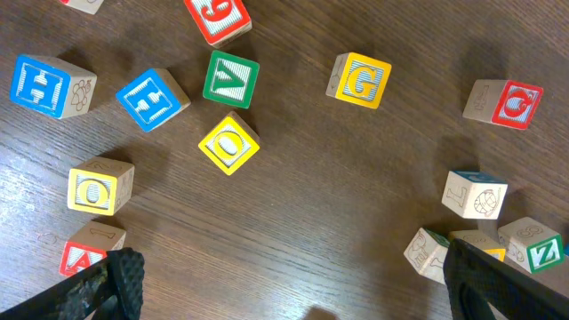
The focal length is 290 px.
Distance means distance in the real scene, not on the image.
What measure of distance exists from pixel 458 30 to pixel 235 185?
0.208m

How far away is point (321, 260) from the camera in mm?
261

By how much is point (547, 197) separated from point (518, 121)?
0.113 m

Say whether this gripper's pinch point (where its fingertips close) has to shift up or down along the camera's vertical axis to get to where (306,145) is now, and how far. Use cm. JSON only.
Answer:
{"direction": "up", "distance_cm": 4.6}

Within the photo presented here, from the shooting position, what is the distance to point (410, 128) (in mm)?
233

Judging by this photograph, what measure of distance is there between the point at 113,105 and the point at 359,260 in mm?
241

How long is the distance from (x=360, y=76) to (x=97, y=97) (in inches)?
7.32

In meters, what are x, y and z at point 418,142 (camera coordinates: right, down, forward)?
(0.110, -0.015, 0.237)

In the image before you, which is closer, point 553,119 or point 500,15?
point 500,15

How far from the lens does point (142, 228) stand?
0.783 ft

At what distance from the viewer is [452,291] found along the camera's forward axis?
85 mm

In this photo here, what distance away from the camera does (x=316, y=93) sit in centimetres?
21.9

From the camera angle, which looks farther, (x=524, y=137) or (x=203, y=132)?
(x=524, y=137)

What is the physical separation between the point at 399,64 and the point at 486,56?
70mm

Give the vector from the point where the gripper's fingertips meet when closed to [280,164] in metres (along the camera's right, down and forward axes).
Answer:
(-0.003, -0.030, 0.137)

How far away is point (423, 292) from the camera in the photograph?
0.281 m

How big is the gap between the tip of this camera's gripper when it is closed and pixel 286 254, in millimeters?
169

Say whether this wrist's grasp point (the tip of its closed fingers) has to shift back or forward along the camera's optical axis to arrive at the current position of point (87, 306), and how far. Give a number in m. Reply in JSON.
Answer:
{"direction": "back", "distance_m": 0.028}

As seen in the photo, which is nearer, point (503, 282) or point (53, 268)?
point (503, 282)

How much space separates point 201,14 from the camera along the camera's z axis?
0.170 metres

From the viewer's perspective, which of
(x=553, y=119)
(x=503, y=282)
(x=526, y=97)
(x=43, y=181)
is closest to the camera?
(x=503, y=282)

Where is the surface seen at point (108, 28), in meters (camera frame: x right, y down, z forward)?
(-0.120, -0.090, 0.195)

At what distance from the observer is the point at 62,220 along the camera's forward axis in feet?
0.758

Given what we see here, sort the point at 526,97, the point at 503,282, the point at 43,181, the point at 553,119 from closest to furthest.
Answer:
the point at 503,282, the point at 526,97, the point at 43,181, the point at 553,119

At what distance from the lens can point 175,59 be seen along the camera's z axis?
8.02 inches

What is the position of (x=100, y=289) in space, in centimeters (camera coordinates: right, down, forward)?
(-4.7, 3.3, 7.3)

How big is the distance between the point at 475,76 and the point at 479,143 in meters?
0.056
